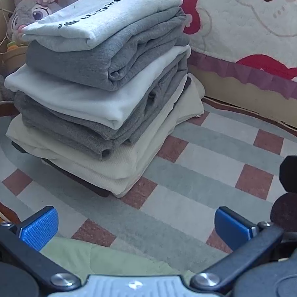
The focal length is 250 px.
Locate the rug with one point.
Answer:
(213, 158)

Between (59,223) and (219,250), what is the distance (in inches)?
11.66

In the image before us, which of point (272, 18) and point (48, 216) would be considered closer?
point (48, 216)

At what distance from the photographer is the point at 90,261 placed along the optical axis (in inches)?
13.98

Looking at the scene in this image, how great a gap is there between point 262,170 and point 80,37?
0.43 metres

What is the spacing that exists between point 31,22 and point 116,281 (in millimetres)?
736

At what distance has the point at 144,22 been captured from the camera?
33.5cm

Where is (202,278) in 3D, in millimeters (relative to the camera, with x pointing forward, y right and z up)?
(61, 16, -37)

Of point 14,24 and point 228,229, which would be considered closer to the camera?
point 228,229

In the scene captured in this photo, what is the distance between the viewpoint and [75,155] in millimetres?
394

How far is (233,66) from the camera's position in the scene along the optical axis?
0.56 m

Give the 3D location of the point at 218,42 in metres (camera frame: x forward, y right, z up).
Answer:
(0.531, 0.171, 0.255)

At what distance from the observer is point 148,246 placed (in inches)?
15.37

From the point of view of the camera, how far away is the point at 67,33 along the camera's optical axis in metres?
0.29

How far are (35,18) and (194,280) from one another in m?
0.76

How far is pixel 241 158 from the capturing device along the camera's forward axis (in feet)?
1.68

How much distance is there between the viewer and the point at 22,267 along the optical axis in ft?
0.21

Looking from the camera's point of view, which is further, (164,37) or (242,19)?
(242,19)
